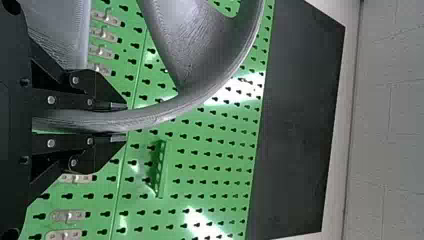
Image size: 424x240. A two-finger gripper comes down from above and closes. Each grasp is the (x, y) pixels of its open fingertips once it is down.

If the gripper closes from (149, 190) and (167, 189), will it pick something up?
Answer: No

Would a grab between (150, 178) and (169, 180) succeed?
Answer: Yes

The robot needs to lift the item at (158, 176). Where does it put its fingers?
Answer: [[151, 166], [171, 173]]

